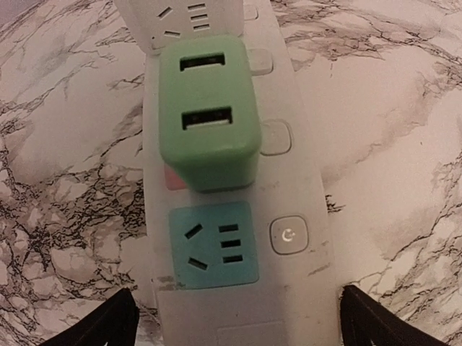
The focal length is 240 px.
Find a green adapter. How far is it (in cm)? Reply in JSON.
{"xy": [209, 122], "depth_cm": 6.7}
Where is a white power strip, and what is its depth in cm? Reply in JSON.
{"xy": [157, 23], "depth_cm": 8.9}
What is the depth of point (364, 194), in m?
0.126
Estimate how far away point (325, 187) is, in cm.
12.8
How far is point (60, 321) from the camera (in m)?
0.116
